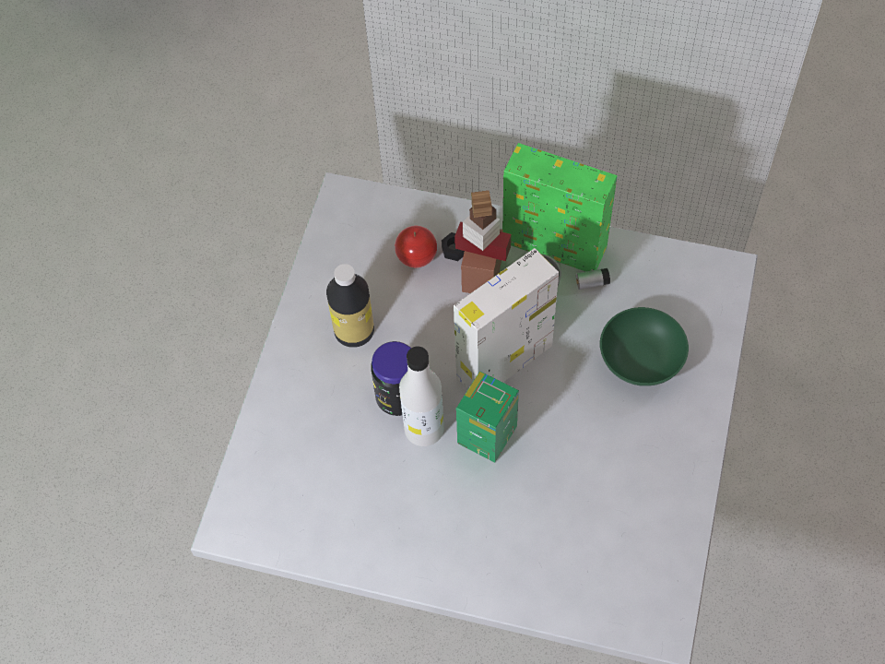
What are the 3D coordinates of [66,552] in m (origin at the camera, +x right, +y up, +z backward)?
(-0.774, -0.455, -2.776)

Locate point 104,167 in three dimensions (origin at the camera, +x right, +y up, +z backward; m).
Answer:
(-0.817, 0.398, -3.255)

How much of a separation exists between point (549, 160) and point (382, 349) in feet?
1.262

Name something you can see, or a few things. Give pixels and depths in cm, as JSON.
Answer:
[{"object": "bowl", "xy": [643, 346], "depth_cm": 209.0}, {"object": "cube", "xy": [479, 233], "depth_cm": 202.0}]

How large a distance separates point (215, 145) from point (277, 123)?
163 mm

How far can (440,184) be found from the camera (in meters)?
2.750

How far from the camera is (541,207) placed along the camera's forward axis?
206.1 cm

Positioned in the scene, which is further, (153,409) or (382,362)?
(153,409)

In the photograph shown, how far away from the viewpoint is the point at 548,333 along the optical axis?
2049 millimetres

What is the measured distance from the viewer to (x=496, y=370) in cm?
201.6

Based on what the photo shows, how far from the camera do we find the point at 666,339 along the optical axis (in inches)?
82.16

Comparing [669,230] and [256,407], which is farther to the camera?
[669,230]

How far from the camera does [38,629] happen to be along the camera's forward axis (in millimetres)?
2698

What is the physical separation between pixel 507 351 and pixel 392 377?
179mm

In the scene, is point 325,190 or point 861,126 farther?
point 861,126

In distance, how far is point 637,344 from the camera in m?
2.092

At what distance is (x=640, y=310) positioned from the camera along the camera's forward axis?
208.4 centimetres

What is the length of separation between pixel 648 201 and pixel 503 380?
71.5 centimetres
